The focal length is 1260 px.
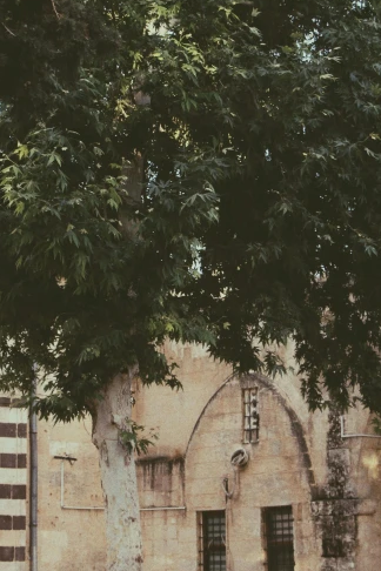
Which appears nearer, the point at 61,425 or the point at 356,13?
the point at 356,13

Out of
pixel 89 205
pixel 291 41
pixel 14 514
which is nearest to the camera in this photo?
pixel 89 205

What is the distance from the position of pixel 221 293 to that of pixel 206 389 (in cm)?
785

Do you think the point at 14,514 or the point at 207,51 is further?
the point at 14,514

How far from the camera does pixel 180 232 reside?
12709 millimetres

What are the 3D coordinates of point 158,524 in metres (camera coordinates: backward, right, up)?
(-23.10, -0.59, -4.37)

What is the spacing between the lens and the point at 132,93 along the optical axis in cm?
1362

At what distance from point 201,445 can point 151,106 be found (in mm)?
10093

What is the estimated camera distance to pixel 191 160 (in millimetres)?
12834

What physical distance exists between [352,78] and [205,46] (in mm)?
1598

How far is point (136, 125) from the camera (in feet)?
45.1

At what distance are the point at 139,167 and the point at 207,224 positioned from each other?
3.59ft

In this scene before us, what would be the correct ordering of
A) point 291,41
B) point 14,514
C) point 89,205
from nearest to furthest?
point 89,205
point 291,41
point 14,514

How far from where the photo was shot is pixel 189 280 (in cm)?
1402

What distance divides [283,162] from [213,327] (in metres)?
1.97

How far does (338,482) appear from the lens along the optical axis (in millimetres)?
19771

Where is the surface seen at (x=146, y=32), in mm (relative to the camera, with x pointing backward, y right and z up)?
(-13388, -467, 2685)

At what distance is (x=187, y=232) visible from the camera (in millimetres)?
12843

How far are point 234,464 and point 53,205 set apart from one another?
10.7 m

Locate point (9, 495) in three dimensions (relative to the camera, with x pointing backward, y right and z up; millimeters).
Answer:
(-21941, -3136, -3646)

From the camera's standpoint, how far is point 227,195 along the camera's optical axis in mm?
14144

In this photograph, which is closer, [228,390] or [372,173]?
[372,173]

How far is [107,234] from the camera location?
12459 millimetres
